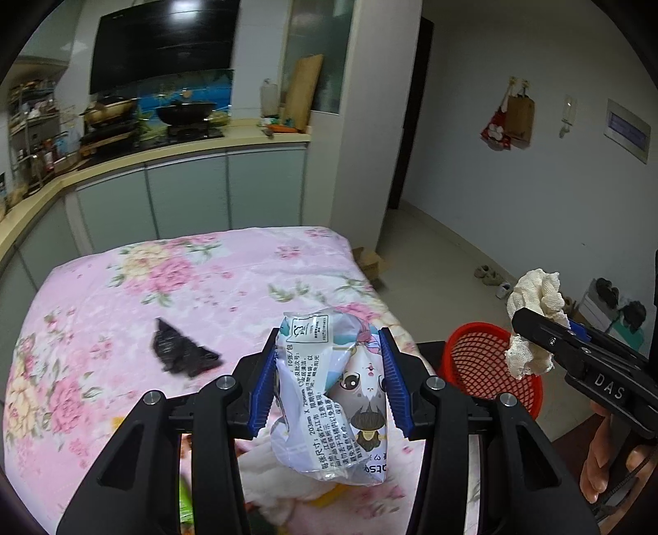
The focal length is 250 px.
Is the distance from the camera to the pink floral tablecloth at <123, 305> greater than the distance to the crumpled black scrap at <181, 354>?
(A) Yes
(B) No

(A)

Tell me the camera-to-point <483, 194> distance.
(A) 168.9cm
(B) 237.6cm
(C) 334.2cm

(A)

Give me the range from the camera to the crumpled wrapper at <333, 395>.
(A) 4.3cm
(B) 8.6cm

(B)

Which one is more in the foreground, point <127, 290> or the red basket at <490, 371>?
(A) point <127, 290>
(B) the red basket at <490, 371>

(A)

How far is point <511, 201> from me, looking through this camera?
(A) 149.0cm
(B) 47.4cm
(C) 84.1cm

(A)

